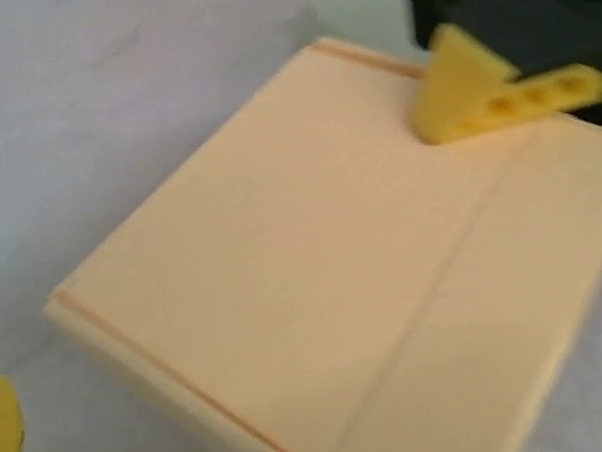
viewer distance to the box at (345, 269) - 18.4 centimeters
viewer distance to point (384, 135) - 21.5 centimeters
viewer distance to point (511, 160) - 19.8 centimeters
